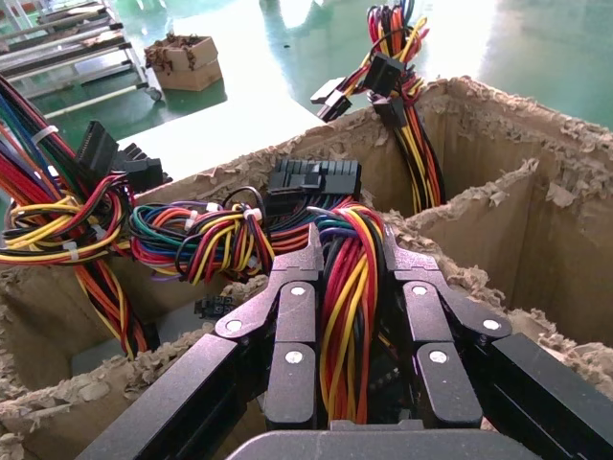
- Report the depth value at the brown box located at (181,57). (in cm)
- Roughly 268 cm from the viewpoint.
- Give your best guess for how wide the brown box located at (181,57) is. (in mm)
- I'd say 480 mm.
